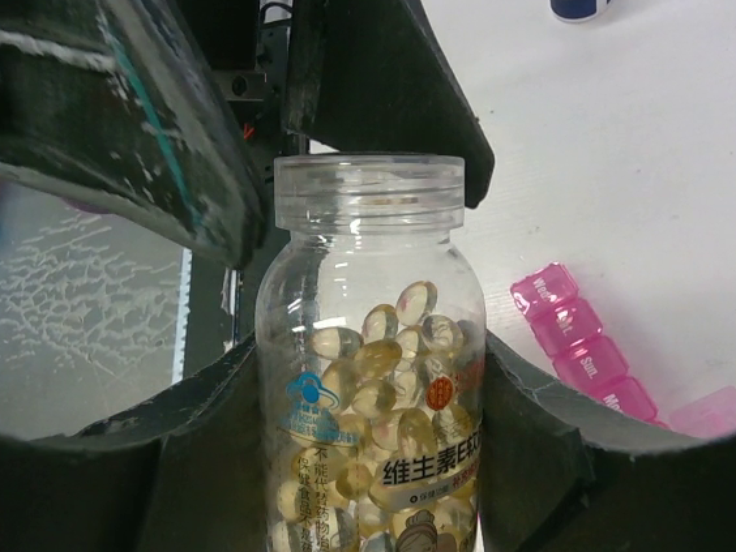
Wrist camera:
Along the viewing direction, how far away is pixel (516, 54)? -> The estimated depth of pixel (516, 54) from the camera is 43.5 cm.
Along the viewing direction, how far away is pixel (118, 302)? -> The estimated depth of pixel (118, 302) from the camera is 51.8 cm.
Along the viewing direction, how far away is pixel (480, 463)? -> The estimated depth of pixel (480, 463) from the camera is 11.8 cm.
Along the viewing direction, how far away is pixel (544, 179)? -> The estimated depth of pixel (544, 179) from the camera is 38.6 cm.
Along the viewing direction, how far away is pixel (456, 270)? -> The estimated depth of pixel (456, 270) from the camera is 10.0 cm.
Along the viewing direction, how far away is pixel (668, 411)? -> The estimated depth of pixel (668, 411) from the camera is 30.3 cm.
